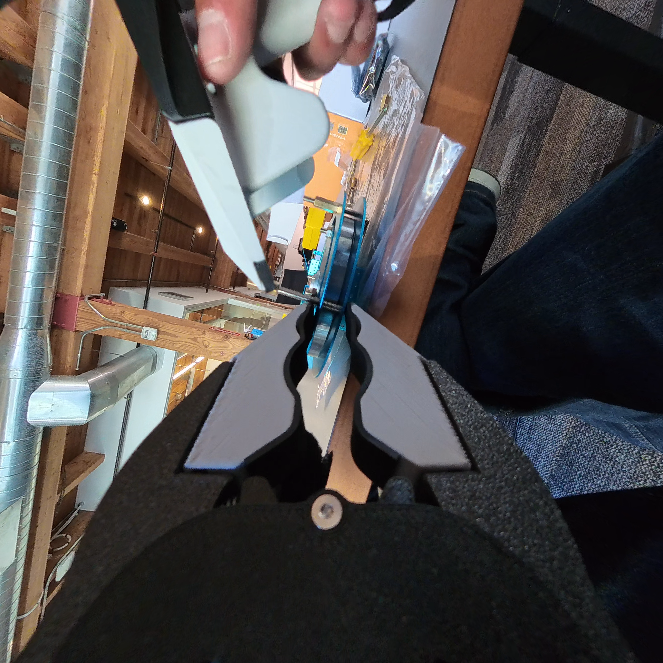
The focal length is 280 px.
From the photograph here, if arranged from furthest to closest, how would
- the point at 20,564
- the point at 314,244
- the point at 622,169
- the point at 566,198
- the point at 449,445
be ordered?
the point at 20,564 → the point at 314,244 → the point at 566,198 → the point at 622,169 → the point at 449,445

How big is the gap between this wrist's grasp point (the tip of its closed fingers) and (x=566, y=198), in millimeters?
1205

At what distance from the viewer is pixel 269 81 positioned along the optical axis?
4.18 inches

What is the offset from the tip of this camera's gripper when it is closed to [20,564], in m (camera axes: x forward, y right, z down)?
(2.516, -2.980, 2.245)

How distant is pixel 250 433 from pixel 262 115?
0.382ft

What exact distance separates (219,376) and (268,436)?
0.029 meters

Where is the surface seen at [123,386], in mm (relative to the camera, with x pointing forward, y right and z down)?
(3080, -2308, 606)

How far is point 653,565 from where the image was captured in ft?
0.431

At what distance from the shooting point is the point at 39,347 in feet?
7.567

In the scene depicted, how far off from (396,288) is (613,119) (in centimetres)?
124.5

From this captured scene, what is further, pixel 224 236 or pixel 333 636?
pixel 224 236

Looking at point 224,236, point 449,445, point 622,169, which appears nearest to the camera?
point 449,445

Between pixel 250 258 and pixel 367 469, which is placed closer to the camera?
pixel 367 469

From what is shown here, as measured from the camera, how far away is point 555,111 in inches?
43.35

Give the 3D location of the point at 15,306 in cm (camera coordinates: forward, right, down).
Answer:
(219.4, -249.6, -19.7)

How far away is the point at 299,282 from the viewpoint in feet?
8.457

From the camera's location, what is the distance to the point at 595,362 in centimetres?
20.7

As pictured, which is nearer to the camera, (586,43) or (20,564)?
(586,43)

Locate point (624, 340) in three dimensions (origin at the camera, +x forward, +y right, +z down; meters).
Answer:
(0.185, 0.195, 0.006)

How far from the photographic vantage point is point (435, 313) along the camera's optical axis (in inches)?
13.14

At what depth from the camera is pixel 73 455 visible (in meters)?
4.112

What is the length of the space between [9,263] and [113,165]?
1.296 meters

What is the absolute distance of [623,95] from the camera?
0.518m

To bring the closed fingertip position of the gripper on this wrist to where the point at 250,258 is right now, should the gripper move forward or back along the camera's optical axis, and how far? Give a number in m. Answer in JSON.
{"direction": "back", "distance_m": 0.036}

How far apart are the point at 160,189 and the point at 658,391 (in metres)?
5.852

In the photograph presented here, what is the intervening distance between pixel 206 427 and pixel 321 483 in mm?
119

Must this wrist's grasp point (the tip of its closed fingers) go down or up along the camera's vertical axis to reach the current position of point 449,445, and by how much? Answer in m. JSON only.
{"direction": "down", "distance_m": 0.042}
